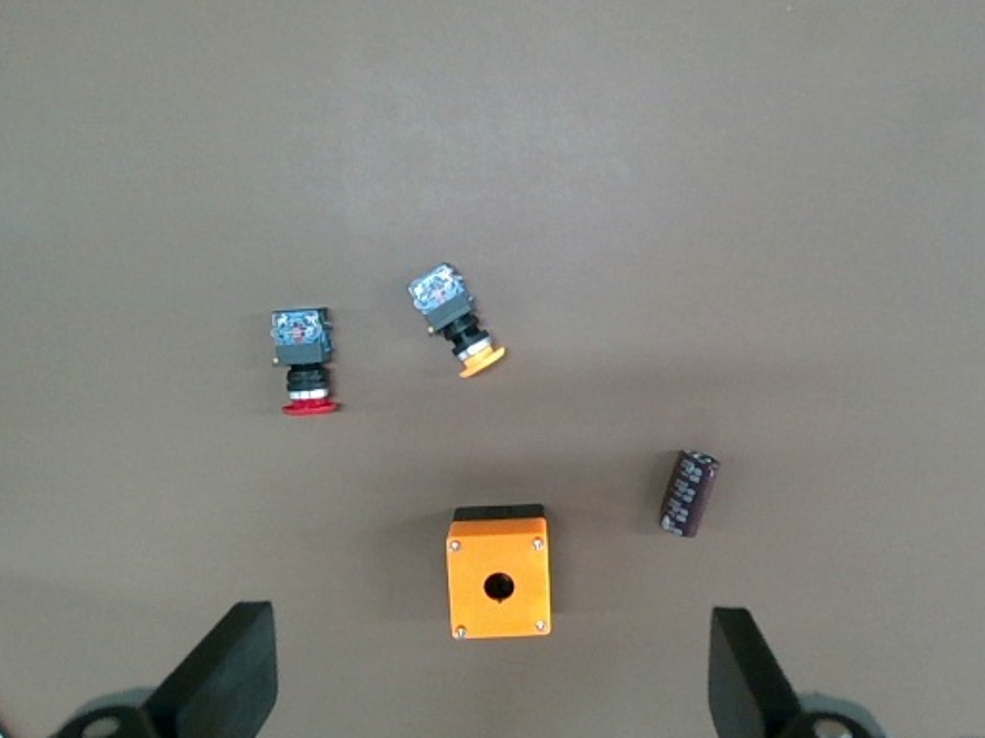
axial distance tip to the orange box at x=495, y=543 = 35.2 centimeters
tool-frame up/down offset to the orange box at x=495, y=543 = 11.5 centimeters down
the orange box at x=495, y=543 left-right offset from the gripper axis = 2.4 centimeters to the left
